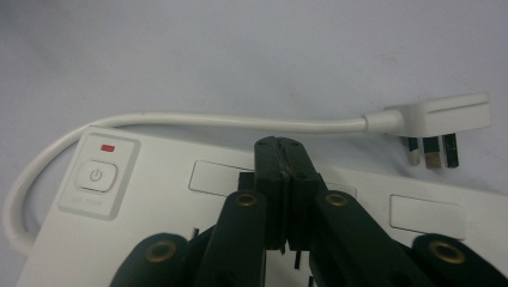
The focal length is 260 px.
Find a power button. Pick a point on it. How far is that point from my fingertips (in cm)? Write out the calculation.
Where the fingertips would meet: at (274, 158), depth ≈ 11.2 cm
Power button: at (96, 177), depth ≈ 11.9 cm
Forward = object depth - fingertip depth = 11.9 - 11.2 = 0.7 cm
Right of the fingertips ≈ -8.1 cm
Down from the fingertips ≈ 0.9 cm
Total distance = √(forward² + right² + down²) = √(0.7² + (-8.1)² + 0.9²) = 8.2 cm
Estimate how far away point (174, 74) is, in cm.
16.8
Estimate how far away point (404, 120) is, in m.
0.123
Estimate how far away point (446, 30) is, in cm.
16.6
